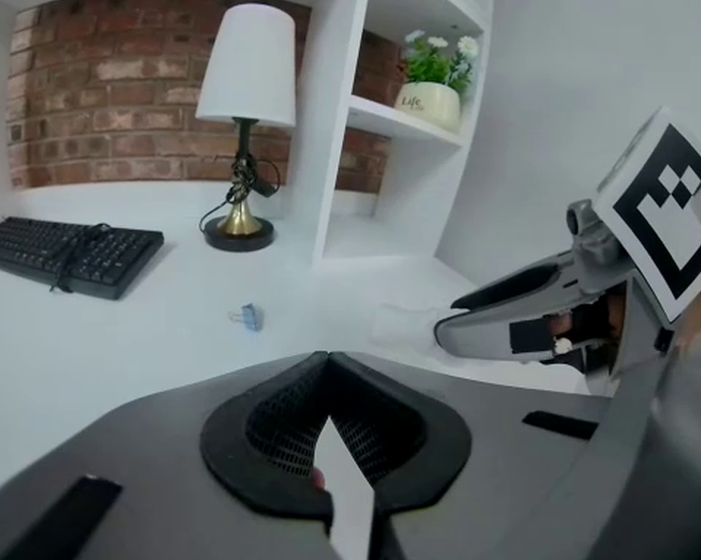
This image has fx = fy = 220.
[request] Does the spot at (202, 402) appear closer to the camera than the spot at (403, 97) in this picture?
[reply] yes
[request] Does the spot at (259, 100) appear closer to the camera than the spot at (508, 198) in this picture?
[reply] yes
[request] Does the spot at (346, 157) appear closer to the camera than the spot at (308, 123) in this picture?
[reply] no
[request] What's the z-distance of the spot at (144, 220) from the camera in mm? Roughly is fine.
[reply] From where the picture was taken, the spot at (144, 220) is about 335 mm away.
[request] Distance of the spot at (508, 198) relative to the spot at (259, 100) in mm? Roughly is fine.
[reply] Between the spot at (259, 100) and the spot at (508, 198), the distance is 729 mm.
